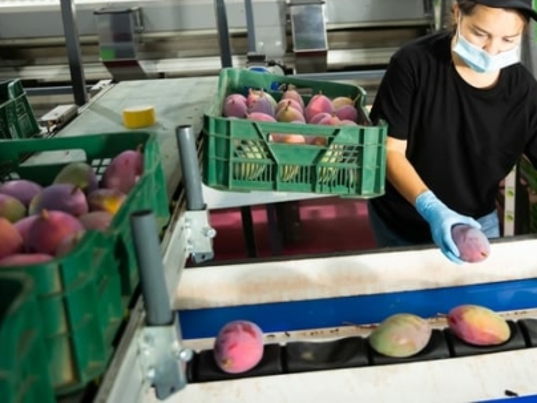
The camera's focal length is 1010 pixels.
The mango on conveyor at [477, 325] lies at roughly 6.3 ft from the camera.
Relative to the camera, the mango at [400, 335] sits at a depth of 6.2 ft.
Given pixel [61, 299] and pixel [283, 282], the farther one from the lens is pixel [283, 282].
The distance between the lens and the face mask is 7.7 ft.
Seen from the camera, the blue latex glove at [441, 224] lies at a depth of 6.9 ft.
From the viewpoint of this photo, pixel [249, 181] is 6.4 ft away.
The actual distance between the blue latex glove at [441, 224] and the mango at [400, 335] is close to 1.0 ft.
The face mask at [484, 57] and the mango on conveyor at [477, 325] are 2.3 ft apart.
